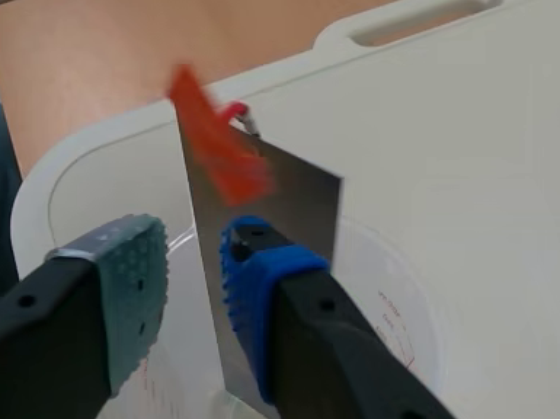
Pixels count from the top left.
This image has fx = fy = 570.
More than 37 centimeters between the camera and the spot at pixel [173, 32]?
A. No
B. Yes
B.
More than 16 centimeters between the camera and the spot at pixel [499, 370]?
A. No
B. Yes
B.
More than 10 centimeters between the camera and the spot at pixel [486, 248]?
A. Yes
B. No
A.
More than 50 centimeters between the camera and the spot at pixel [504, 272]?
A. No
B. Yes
A.
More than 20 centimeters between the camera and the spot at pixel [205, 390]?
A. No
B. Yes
B.
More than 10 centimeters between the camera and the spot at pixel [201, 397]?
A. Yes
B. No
A.
